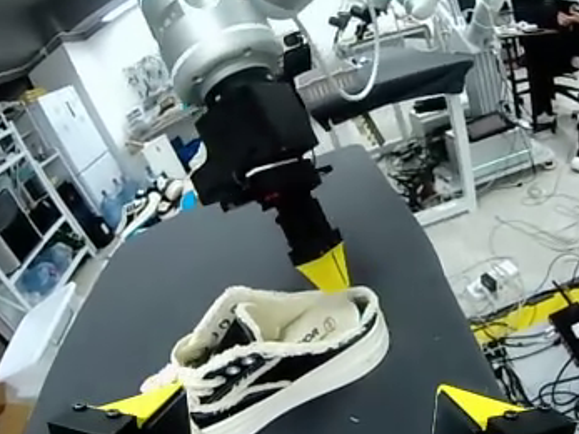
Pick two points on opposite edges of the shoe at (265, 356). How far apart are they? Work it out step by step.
Physical size ≈ 12.1 cm
Edge pixels: (225, 291), (296, 406)
Size in the image = √((296 − 225)² + (406 − 291)²) = 135 px
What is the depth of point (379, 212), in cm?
49.5
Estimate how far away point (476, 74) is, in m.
1.514
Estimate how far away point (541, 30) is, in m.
1.466
